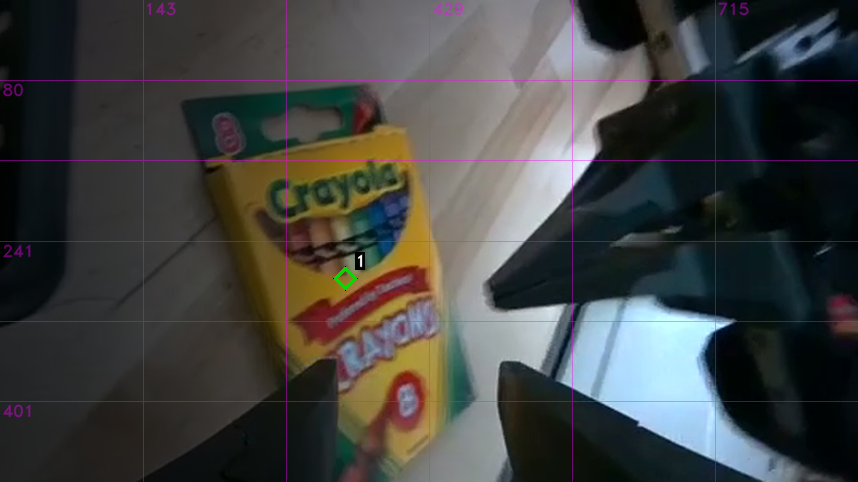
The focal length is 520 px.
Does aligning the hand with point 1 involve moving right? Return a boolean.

False

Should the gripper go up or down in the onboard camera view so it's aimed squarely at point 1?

up

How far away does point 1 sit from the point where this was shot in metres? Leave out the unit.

0.14

